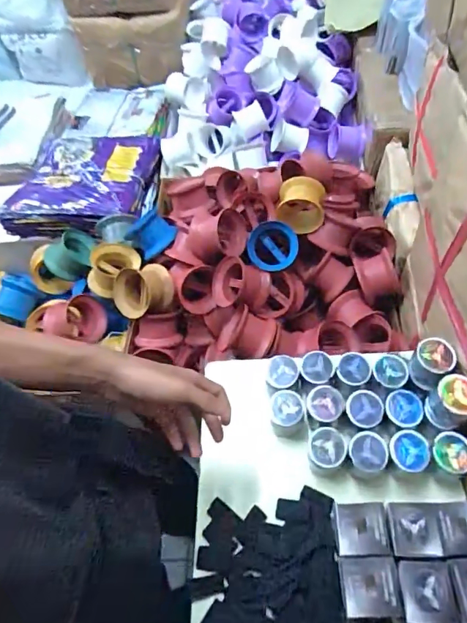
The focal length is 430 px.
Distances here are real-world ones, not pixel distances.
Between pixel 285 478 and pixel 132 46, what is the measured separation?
1.513 meters

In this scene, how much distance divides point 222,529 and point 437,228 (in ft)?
1.955

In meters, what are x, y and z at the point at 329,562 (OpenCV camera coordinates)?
(0.133, 0.333, 0.629)

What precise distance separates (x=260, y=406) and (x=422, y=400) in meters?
0.261

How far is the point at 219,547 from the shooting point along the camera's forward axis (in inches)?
26.08

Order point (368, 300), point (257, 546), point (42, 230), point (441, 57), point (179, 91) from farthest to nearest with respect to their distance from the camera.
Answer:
point (179, 91) → point (42, 230) → point (368, 300) → point (441, 57) → point (257, 546)

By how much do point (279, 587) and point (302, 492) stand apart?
11.7 centimetres

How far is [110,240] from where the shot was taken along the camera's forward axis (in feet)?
3.463

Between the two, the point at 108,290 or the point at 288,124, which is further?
the point at 288,124

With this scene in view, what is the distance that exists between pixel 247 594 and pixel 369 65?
4.590 ft

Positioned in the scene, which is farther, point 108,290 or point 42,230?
point 42,230

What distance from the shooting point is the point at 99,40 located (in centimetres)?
150.0

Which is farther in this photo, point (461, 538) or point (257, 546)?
point (257, 546)

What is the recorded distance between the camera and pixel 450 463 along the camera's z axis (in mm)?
623

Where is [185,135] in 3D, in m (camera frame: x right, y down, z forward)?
(-0.154, -0.571, 1.322)

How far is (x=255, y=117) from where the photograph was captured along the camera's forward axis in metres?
1.255

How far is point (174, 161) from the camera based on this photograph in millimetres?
1301

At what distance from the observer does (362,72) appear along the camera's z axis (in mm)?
1310

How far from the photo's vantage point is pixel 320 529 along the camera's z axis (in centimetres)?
64.9

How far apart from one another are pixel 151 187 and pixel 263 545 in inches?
38.17

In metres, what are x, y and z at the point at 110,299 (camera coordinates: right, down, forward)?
(-0.277, -0.035, 1.014)

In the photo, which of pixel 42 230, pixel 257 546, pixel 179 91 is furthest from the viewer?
pixel 179 91

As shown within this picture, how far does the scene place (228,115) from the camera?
4.279 ft
